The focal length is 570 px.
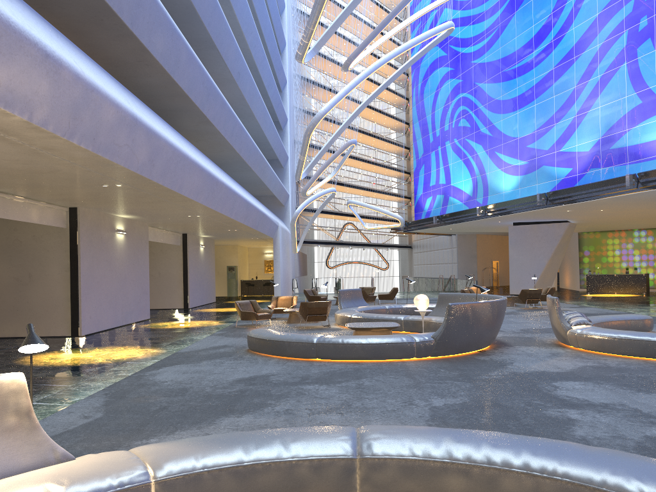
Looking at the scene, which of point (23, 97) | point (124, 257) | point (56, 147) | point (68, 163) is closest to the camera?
point (23, 97)

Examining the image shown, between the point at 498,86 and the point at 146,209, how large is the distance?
2154 cm

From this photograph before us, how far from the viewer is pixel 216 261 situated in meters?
38.4

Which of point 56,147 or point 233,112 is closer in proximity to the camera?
point 56,147

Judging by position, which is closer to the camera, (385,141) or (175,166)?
(175,166)

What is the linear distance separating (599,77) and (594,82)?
326 mm

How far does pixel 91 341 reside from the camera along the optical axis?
1400 cm

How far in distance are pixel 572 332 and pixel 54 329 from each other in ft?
41.5

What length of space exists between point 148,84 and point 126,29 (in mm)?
3585

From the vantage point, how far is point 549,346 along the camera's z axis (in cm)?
1137

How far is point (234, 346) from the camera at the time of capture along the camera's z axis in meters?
12.3

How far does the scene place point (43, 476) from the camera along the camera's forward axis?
338 cm

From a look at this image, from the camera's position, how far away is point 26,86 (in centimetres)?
643

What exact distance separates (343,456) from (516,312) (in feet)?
57.0

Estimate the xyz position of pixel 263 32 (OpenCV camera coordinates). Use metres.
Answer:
(-3.27, -11.83, 28.82)

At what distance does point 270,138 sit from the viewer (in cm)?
3041

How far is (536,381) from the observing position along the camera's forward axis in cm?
793

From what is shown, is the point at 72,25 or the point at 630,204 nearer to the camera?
the point at 72,25

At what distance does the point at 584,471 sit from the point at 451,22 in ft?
82.4

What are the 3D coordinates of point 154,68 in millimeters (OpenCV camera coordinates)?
(-4324, -4902, 14115)

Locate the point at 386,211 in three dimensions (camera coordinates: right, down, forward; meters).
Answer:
(3.87, -3.59, 37.51)

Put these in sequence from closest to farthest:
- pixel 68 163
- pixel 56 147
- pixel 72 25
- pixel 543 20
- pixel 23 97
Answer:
1. pixel 23 97
2. pixel 56 147
3. pixel 68 163
4. pixel 72 25
5. pixel 543 20

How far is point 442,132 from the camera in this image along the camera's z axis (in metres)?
36.4
